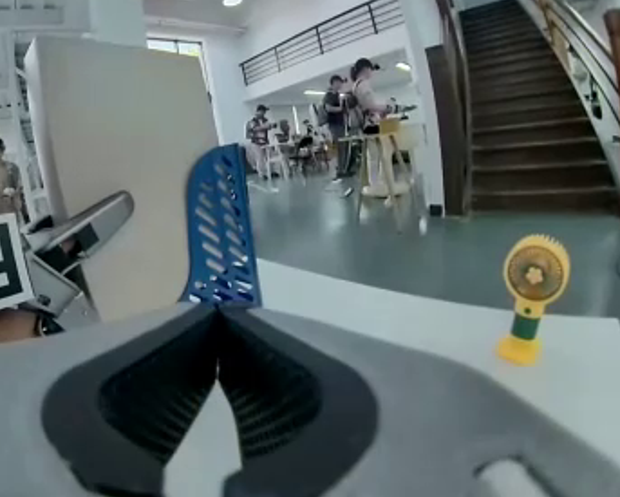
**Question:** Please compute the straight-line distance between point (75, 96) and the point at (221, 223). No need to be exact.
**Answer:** 24 centimetres

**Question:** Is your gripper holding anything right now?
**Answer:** No, nothing is clearly held between the gripper's fingers.

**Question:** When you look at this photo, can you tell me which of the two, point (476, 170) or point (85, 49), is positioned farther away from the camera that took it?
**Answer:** point (476, 170)

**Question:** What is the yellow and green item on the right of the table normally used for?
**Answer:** Blowing air to cool someone.

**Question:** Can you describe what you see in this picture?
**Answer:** A white table with a small appliance, a blue perforated object and a beige panel stands in a large hall, where several people are in the background near a wooden staircase.

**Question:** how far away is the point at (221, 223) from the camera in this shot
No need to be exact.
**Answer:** 36 centimetres

